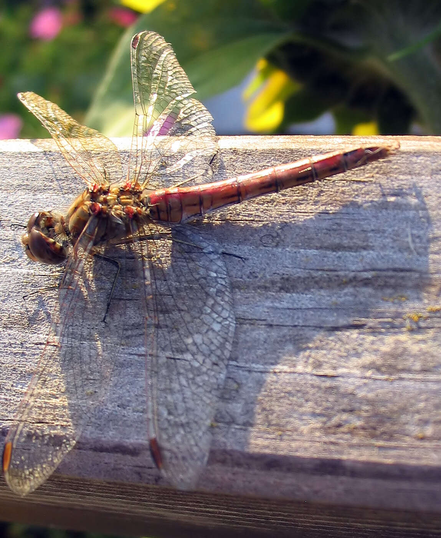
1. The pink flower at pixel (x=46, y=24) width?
40 mm.
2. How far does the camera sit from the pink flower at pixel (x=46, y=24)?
788 mm.
